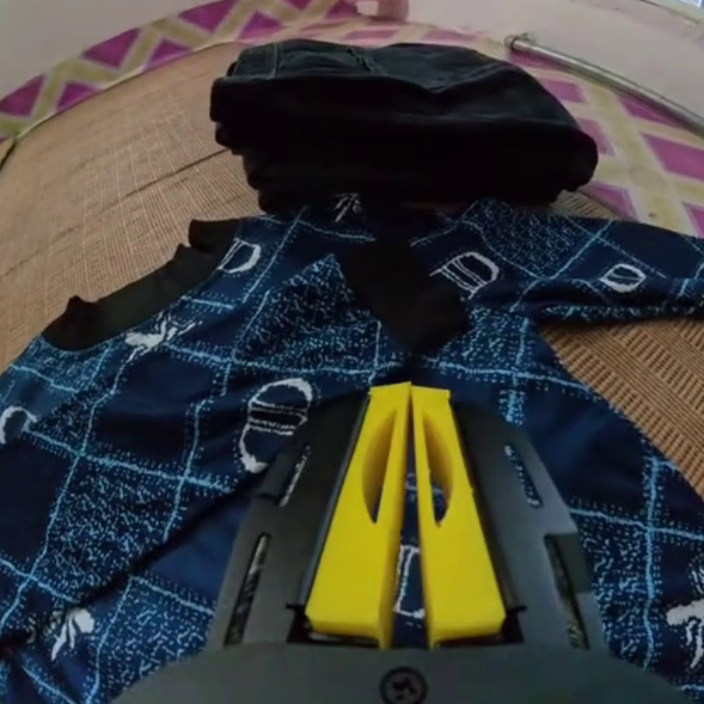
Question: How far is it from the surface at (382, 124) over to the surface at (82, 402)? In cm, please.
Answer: About 31.6 cm.

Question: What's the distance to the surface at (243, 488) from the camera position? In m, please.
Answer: About 0.217 m.

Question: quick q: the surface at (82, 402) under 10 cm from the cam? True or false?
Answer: False.

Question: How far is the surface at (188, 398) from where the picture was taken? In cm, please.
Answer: About 25.1 cm.

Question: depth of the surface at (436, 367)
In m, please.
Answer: About 0.248 m.

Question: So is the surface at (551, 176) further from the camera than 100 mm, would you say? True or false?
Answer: True.

